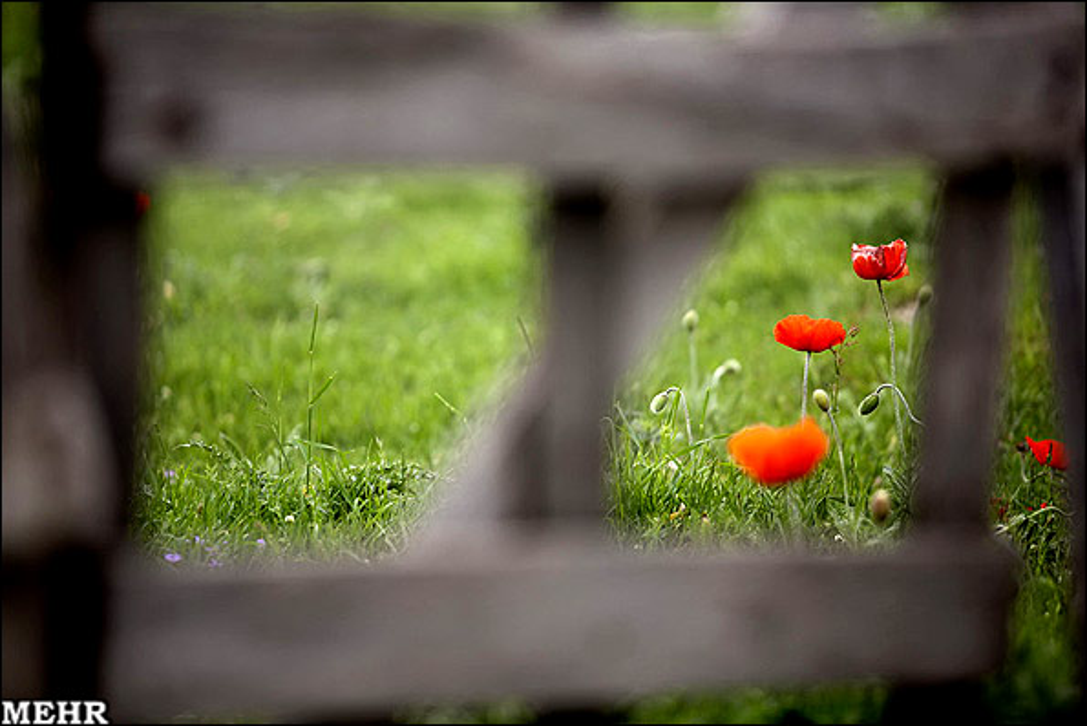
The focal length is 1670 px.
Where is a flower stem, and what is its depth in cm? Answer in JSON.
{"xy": [894, 375], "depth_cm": 175.3}
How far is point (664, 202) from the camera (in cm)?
135.5
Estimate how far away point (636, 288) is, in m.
1.35
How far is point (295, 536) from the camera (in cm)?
177.3
